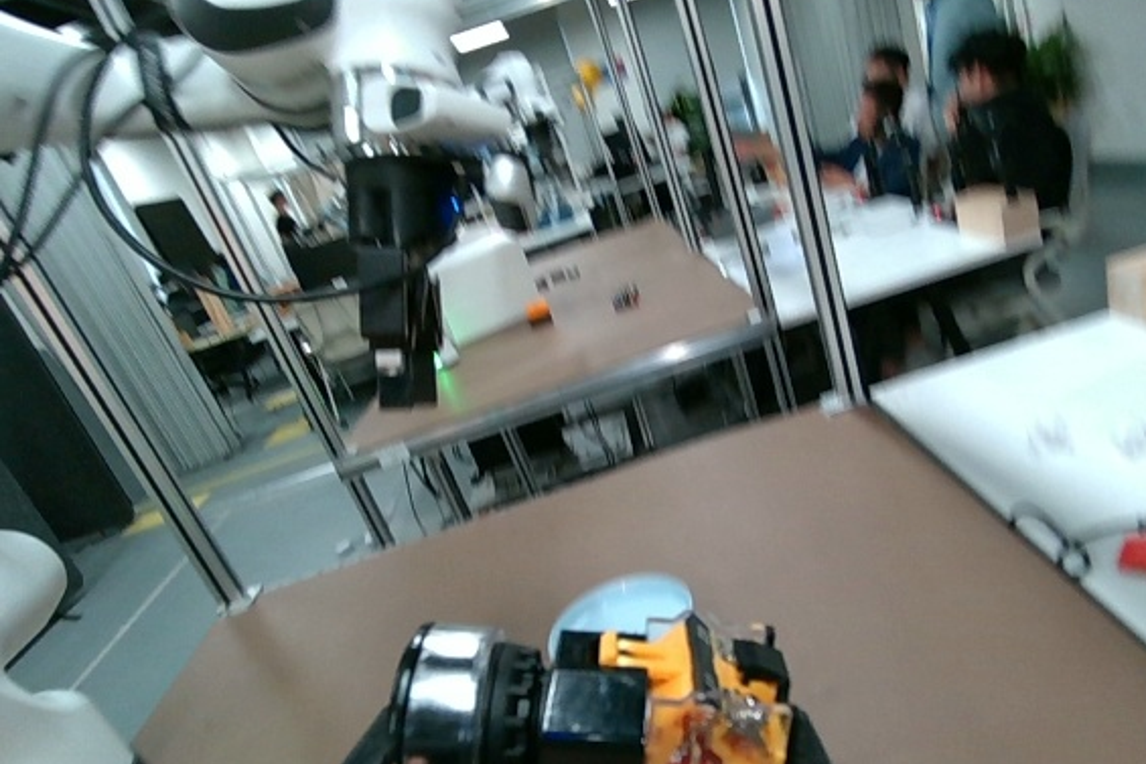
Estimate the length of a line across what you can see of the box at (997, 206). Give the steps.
Actual size ≈ 14.4 cm
Edge pixels: (997, 187), (997, 240)
Size in the image = 240 - 187 = 53 px
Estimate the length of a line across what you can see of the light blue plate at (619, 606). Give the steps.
Actual size ≈ 17.4 cm
Edge pixels: (555, 624), (690, 594)
Size in the image = √((690 - 555)² + (624 - 594)²) = 138 px
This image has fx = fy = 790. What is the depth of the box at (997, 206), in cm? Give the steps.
Depth = focal length · actual size / size in the image = 790 · 14.4 / 53 = 214.6 cm
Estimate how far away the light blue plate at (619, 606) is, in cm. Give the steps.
Depth = focal length · actual size / size in the image = 790 · 17.4 / 138 = 99.6 cm
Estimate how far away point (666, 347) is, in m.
2.054
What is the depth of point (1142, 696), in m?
0.666
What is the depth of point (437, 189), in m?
0.456
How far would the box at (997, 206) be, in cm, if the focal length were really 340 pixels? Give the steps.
Depth = focal length · actual size / size in the image = 340 · 14.4 / 53 = 92.4 cm
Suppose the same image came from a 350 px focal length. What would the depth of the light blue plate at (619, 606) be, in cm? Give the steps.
Depth = focal length · actual size / size in the image = 350 · 17.4 / 138 = 44.1 cm
